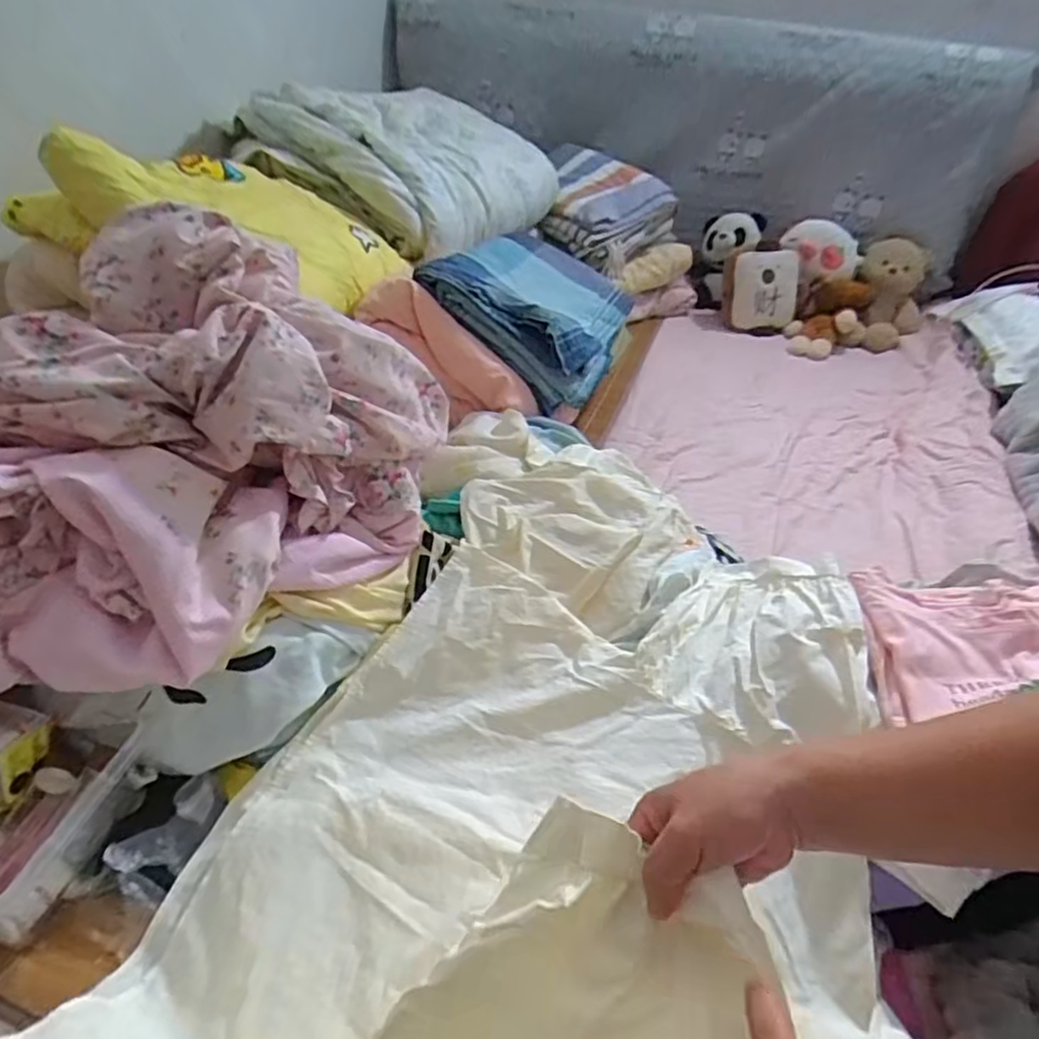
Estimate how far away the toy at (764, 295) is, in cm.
159.5
